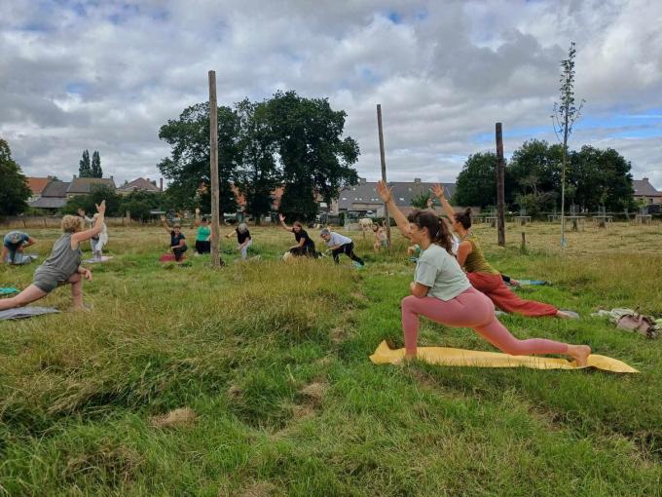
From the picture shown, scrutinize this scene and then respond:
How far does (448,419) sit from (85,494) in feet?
7.22

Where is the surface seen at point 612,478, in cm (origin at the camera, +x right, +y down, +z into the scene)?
(158, 129, 240)

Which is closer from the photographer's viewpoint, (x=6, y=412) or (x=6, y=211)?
(x=6, y=412)

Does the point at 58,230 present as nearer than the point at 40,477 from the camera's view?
No

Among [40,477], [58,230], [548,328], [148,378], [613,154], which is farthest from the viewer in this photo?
[613,154]

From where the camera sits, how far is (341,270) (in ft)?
28.3

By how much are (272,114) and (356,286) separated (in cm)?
4222

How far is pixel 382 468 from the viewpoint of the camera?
2443mm

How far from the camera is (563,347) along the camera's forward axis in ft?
12.5

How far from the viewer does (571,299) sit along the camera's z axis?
7.19 meters

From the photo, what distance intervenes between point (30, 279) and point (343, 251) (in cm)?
726

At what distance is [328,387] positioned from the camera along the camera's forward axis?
3502 millimetres

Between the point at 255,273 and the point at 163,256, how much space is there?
6180 mm

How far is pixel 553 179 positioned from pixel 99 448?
63691mm

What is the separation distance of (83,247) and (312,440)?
16.5 meters

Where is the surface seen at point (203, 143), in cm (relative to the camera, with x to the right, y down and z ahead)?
(-1345, -1108, 4547)

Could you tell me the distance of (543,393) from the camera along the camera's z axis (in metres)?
3.38

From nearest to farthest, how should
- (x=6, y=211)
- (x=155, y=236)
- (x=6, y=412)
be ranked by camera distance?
(x=6, y=412) < (x=155, y=236) < (x=6, y=211)

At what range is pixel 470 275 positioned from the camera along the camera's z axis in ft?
18.7

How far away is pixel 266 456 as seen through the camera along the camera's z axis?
8.26 ft

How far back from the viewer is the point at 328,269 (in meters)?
8.44

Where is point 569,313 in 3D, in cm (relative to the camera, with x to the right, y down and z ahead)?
(326, 89, 588)

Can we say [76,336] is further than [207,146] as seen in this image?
No
